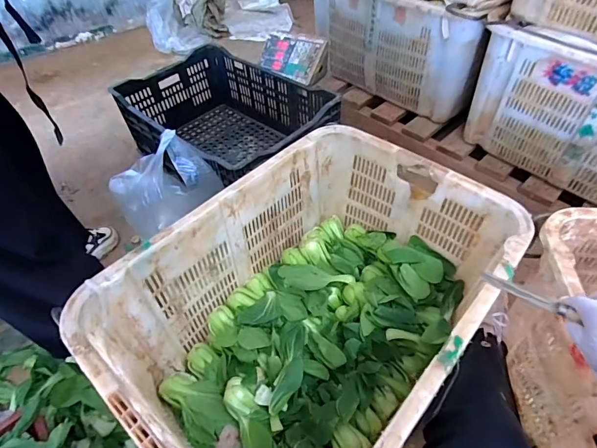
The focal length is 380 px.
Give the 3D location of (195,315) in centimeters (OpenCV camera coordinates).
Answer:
(-22.2, 19.8, 82.1)

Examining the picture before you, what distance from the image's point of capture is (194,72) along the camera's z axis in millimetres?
1283

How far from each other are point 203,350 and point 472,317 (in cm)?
55.7

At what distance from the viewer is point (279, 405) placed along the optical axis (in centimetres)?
72.7

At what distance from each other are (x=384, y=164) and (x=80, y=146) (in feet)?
3.79

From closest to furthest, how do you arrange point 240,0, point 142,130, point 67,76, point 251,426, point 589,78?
point 251,426
point 589,78
point 142,130
point 67,76
point 240,0

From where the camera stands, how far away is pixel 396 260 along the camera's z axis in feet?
2.71

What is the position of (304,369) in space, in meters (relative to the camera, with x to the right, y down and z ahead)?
(0.013, 0.301, 0.781)

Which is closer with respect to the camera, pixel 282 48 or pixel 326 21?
pixel 282 48

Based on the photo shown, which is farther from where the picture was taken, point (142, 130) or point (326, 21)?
point (326, 21)

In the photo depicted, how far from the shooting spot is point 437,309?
31.47 inches

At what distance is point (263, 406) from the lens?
2.447 feet

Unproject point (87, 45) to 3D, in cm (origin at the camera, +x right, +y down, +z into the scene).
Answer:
(-111.8, -94.9, 201.2)

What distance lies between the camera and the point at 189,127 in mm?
1322

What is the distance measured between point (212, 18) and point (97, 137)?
105.0cm

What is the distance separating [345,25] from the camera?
1.24 meters

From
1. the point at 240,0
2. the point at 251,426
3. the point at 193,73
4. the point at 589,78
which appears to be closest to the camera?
the point at 251,426

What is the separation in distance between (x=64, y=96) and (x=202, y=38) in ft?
2.40

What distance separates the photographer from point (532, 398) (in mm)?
695

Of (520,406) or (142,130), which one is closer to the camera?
(520,406)

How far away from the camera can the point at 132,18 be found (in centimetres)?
208.8

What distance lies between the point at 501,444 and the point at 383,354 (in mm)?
359

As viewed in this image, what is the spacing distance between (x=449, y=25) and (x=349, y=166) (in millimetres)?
481
